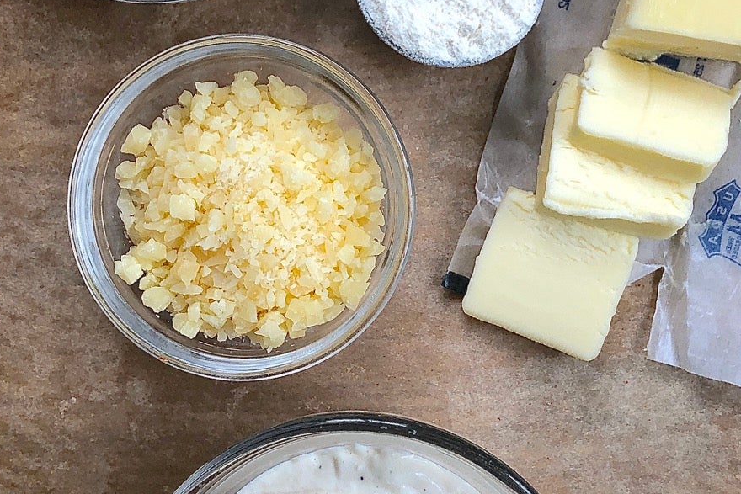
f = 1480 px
(1) I'd like to know the width of the bowl of grated cheese seen at (242, 208). Use inches.
Solution: 3.1
(2) Compute the depth of the bowl of grated cheese seen at (242, 208) in camera coordinates. Use inches.
Solution: 12.5
